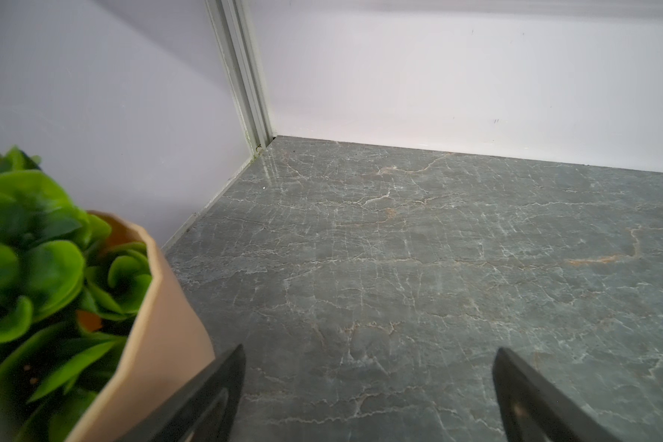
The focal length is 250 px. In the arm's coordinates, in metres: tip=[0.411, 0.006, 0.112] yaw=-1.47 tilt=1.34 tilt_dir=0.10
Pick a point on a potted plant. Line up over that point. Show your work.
Potted plant: at (105, 341)
Where the gripper would land: (361, 437)
Error right in the picture: about -0.088 m
Error up in the picture: about 0.003 m
Picture right, in the arm's axes = (cos(yaw), sin(yaw)) = (cos(-1.47), sin(-1.47)) = (0.101, -0.995)
Picture up, in the arm's axes = (-sin(yaw), cos(yaw)) = (0.995, 0.101)
Move = error right * picture right + error up * picture up = -0.088 * (0.101, -0.995) + 0.003 * (0.995, 0.101) = (-0.006, 0.088) m
Goal = tip + move = (0.411, 0.006) + (-0.006, 0.088) = (0.405, 0.094) m
Distance to move = sqrt((-0.006)^2 + 0.088^2) = 0.088 m
Lined up to begin with (within 0.02 m)? 0.088 >= 0.02, so no
